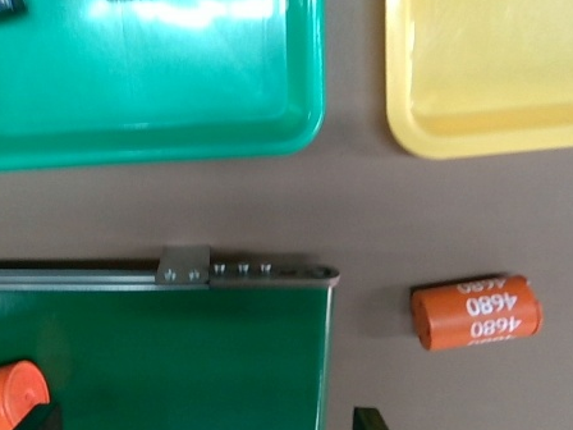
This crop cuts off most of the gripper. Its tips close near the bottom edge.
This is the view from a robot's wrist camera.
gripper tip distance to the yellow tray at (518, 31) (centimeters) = 32
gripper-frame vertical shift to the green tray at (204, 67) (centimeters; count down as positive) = -15
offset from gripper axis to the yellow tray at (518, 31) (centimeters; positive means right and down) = [19, -18]
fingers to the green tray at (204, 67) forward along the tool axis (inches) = 7
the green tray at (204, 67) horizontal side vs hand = left
